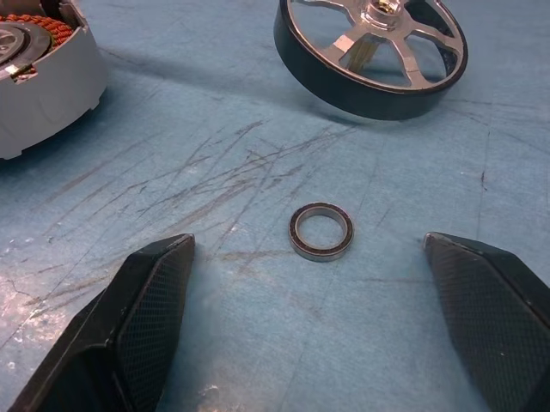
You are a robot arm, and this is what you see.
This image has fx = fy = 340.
Of the spot at (139, 21) and the spot at (529, 255), the camera is closer to the spot at (529, 255).
The spot at (77, 30) appears at a camera distance of 12.6 centimetres.
From the lens, the spot at (185, 39) is about 19.8 centimetres away.
The camera sees the spot at (332, 258) at a depth of 10.8 centimetres.
In this image, the depth of the spot at (276, 343) is roughly 9.3 centimetres.
From the lens, the spot at (437, 16) is about 16.7 centimetres away.
